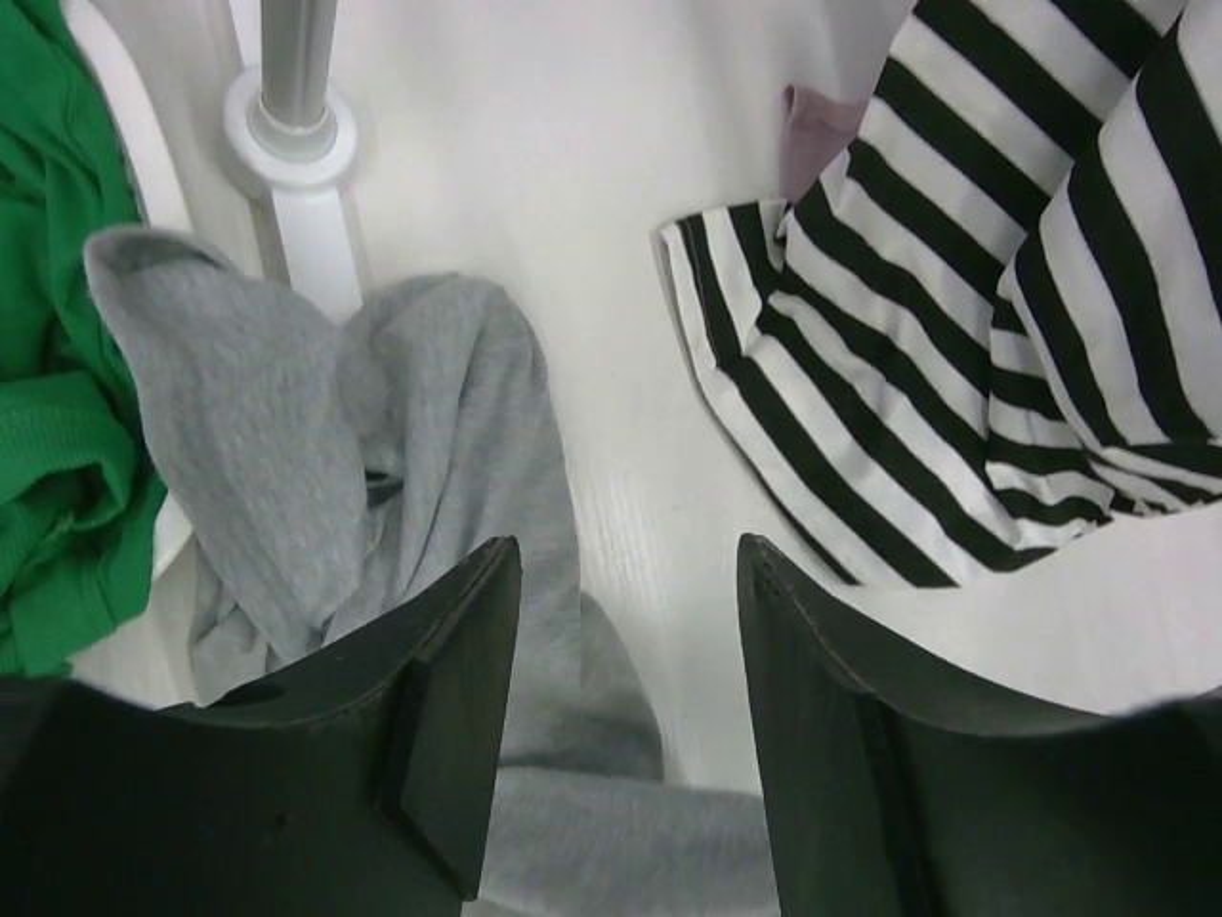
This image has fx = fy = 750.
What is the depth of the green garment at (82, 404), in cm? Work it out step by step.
Actual size ≈ 19.1 cm
Endpoints: (82, 62), (82, 648)
Size in pixels = 648 - 62 = 586 px
Depth = focal length × actual size / size in pixels = 750 × 19.1 / 586 = 24.4 cm
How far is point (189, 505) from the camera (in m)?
0.24
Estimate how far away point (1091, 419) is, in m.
0.36
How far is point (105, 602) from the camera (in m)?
0.23
